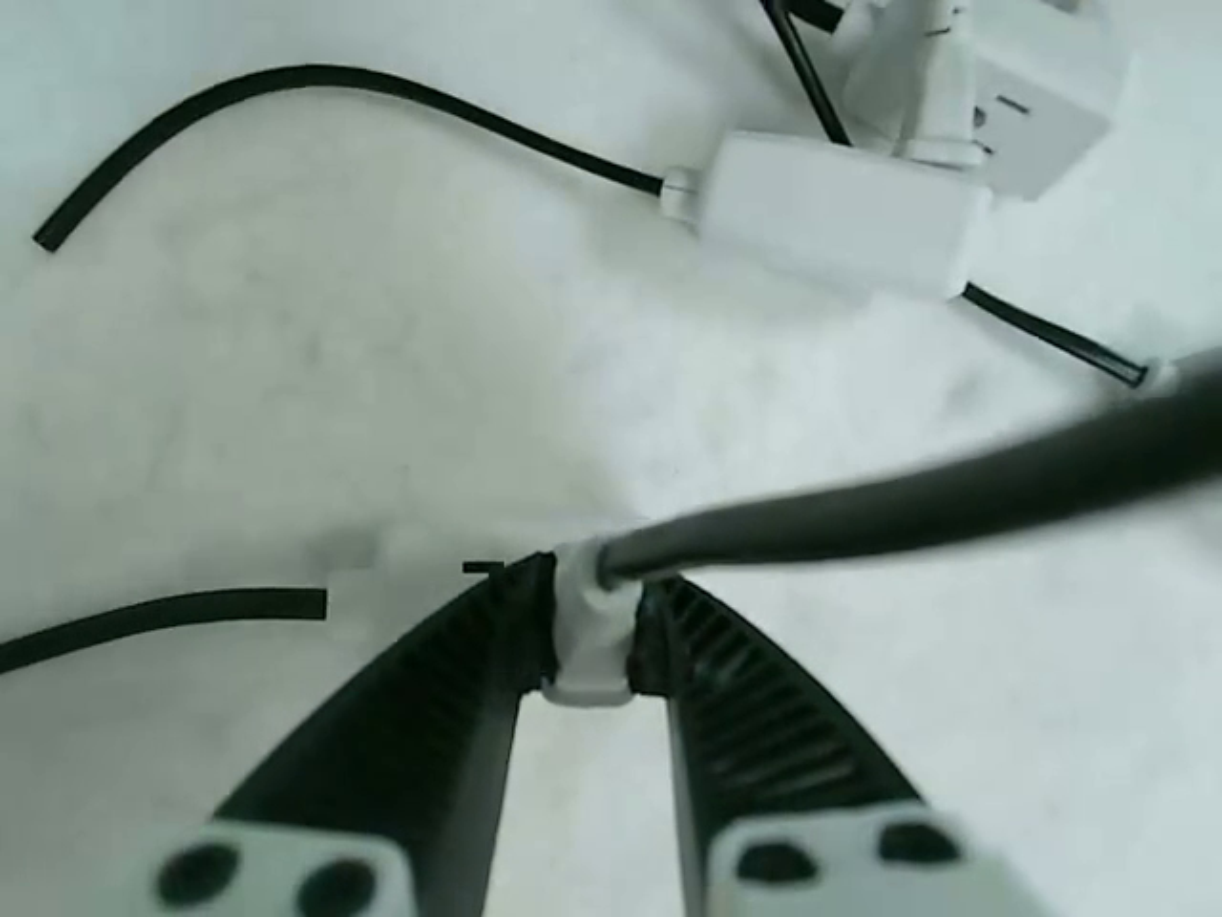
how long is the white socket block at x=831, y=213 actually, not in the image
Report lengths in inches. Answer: ~1.9 in
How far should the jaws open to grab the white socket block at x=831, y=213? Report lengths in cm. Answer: ~2.3 cm
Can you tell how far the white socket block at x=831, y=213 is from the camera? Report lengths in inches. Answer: ~5.9 in
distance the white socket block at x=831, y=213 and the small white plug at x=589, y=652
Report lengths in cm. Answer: ~8.5 cm
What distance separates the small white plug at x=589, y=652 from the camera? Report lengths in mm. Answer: ~124 mm
